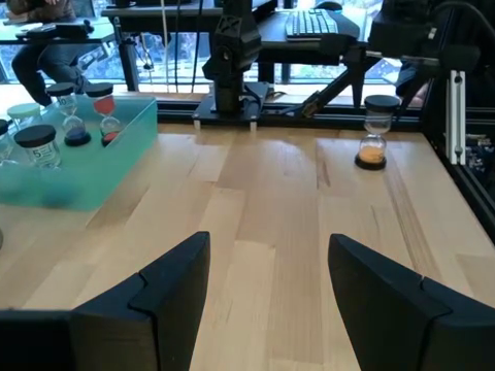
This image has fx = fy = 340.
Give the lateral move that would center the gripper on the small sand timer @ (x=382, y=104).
right by 7.2 inches
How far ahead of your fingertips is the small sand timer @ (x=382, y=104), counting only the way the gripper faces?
around 14.3 inches
